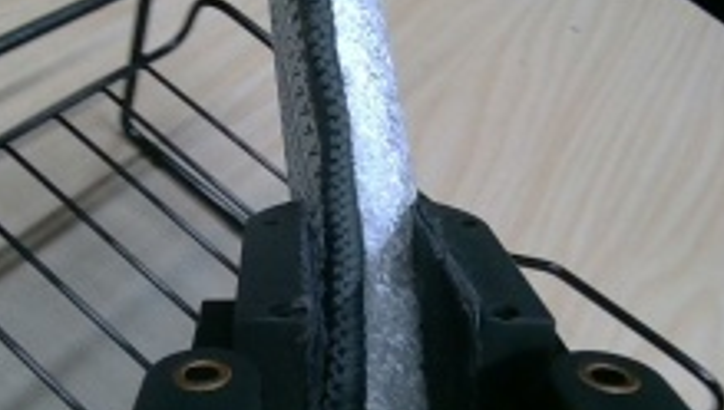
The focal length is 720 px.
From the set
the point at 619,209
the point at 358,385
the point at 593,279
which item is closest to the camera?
the point at 358,385

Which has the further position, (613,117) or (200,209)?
(613,117)

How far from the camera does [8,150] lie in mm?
211

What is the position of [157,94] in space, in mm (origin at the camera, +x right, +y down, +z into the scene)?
(-74, -40, 253)

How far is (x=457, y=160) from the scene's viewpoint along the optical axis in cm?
29.5

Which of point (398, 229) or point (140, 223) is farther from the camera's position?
point (140, 223)

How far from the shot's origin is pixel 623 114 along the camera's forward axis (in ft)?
1.176

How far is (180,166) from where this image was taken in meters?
0.238

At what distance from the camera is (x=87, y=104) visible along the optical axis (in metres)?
0.240

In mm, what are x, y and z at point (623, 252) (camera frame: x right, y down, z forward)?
(105, 20, 300)

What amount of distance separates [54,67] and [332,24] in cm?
16.3

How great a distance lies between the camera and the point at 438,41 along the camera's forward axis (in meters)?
0.337

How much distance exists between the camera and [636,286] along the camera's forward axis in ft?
0.955

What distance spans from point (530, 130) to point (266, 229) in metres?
0.242

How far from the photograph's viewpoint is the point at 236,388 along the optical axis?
2.68 inches

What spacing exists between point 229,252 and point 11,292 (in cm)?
6.6

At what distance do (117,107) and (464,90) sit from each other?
0.152m

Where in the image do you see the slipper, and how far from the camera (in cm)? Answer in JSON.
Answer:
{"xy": [348, 153], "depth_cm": 10.6}
